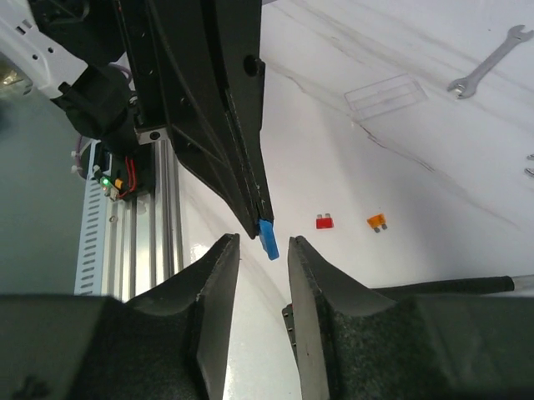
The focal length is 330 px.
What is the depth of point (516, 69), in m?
0.433
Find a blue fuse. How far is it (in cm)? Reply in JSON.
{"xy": [268, 237], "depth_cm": 15.5}
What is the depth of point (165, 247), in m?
0.430
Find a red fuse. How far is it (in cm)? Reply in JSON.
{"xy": [323, 222], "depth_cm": 39.5}
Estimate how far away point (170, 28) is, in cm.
13.4
